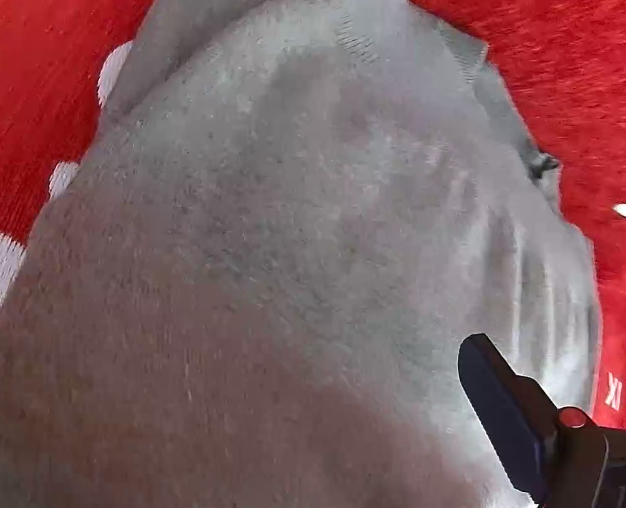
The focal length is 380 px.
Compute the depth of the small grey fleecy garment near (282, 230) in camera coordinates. 4.9 inches
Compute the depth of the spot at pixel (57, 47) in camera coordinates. 4.4 inches
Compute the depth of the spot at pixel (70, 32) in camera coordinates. 4.5 inches
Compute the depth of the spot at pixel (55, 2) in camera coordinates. 4.4 inches
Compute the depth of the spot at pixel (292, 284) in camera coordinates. 4.8 inches
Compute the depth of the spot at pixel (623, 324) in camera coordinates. 17.8 inches
